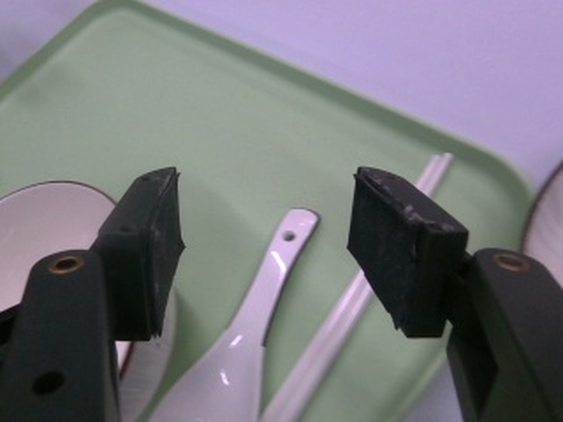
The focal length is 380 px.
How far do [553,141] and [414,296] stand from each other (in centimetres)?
14.7

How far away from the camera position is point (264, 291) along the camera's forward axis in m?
0.178

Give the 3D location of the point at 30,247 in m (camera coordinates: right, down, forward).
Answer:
(-0.116, 0.017, 0.166)

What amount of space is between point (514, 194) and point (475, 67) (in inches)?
3.28

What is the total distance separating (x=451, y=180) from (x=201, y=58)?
18.8cm

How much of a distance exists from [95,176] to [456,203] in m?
0.212

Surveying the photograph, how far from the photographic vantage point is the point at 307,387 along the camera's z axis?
0.156 metres

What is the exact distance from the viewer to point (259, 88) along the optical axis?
9.58 inches

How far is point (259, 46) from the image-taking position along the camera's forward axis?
0.268 meters

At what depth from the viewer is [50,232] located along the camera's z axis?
0.538 feet

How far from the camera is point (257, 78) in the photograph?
24.8 centimetres

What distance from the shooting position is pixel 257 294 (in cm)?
17.9

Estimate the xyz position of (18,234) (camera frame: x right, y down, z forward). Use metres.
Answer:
(-0.120, 0.011, 0.163)

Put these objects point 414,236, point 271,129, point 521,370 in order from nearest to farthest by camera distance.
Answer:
point 521,370 < point 414,236 < point 271,129

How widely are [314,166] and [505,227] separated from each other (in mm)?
91

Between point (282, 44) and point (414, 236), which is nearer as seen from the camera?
point (414, 236)

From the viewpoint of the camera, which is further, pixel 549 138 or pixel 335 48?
pixel 335 48

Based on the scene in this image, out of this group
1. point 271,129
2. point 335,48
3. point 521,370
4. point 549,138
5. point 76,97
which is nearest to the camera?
point 521,370

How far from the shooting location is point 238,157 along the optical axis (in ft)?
0.726

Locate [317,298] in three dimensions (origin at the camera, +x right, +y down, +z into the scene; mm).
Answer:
(16, 39, 173)

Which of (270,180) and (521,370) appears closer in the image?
(521,370)

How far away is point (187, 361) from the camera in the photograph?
0.564ft

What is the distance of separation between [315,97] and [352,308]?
125 millimetres
